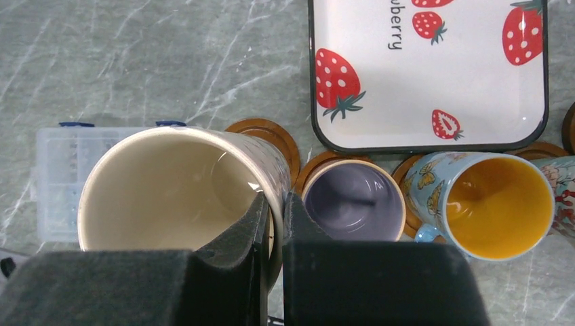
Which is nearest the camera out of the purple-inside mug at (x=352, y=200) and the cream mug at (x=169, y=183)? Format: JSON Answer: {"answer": "cream mug"}
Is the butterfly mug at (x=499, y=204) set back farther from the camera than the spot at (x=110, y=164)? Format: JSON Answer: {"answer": true}
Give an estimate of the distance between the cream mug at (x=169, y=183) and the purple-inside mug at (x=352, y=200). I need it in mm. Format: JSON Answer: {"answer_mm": 224}
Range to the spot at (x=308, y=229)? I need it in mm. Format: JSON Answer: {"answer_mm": 94}
